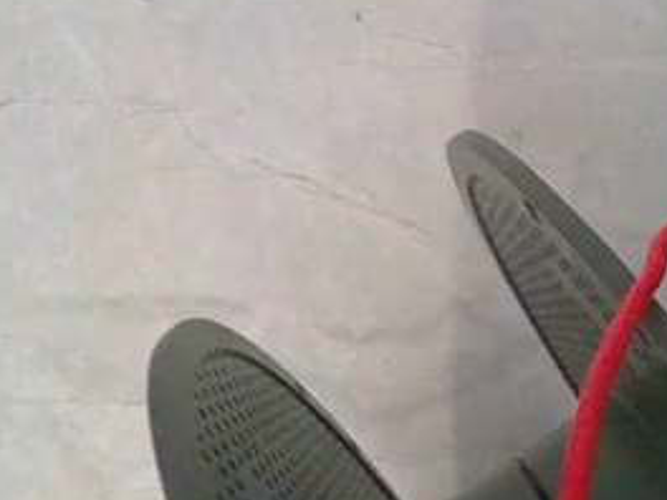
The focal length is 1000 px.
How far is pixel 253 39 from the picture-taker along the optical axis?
36.2cm

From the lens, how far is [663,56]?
0.324 m

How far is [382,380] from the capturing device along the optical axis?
318 millimetres

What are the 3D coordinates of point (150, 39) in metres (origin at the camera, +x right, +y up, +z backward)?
(-0.062, 0.073, -0.372)

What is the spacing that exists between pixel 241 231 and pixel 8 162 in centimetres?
9.0

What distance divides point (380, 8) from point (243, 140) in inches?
2.56

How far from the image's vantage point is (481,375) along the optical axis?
311 millimetres

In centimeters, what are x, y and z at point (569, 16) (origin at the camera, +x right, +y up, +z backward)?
(8.0, 7.8, -33.6)

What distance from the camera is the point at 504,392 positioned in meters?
0.308

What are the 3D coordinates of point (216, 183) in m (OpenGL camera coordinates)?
(-0.038, 0.022, -0.351)

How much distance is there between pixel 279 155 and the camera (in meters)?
0.348

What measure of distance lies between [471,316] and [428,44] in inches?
3.77

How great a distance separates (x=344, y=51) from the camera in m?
0.353

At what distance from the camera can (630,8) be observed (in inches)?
13.06

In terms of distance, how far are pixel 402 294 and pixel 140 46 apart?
13.2cm

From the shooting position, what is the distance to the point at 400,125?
34.0cm
